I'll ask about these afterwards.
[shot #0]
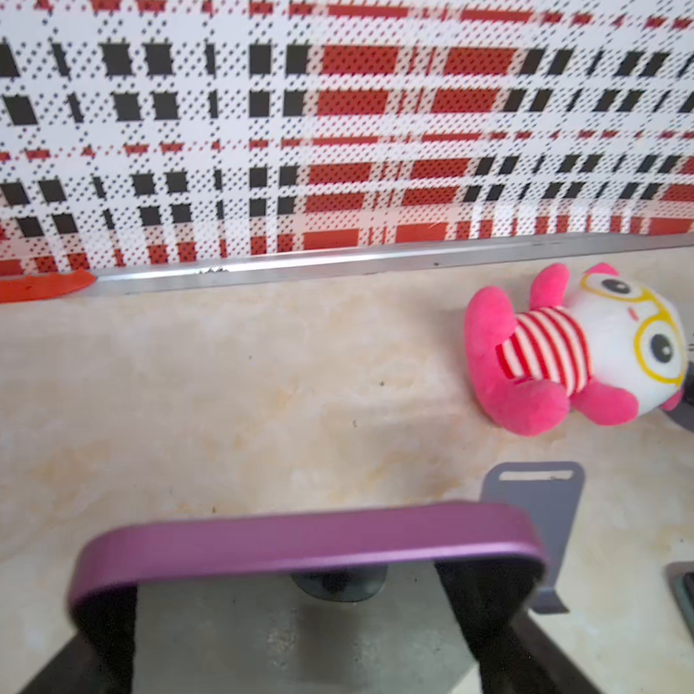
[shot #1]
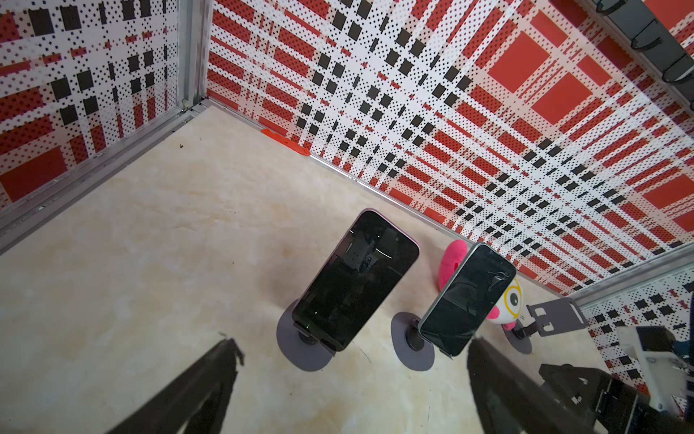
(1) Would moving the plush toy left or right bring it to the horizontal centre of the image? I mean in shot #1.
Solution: Left
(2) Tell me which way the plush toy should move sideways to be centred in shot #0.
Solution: Left
